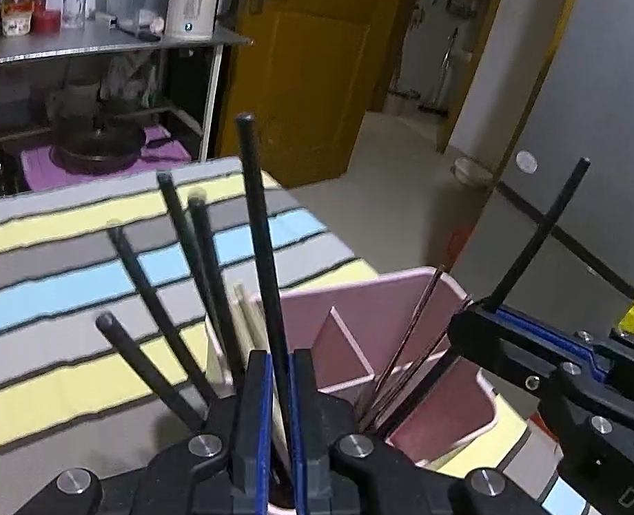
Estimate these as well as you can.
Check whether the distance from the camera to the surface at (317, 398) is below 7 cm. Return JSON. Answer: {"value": false}
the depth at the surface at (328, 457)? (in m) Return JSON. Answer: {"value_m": 0.077}
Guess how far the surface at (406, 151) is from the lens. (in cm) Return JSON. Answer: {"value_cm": 278.7}
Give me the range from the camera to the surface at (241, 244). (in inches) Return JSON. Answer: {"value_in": 17.6}
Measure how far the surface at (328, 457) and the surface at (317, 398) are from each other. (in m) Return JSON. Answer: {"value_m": 0.022}
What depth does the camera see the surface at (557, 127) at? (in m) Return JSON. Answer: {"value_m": 0.871}
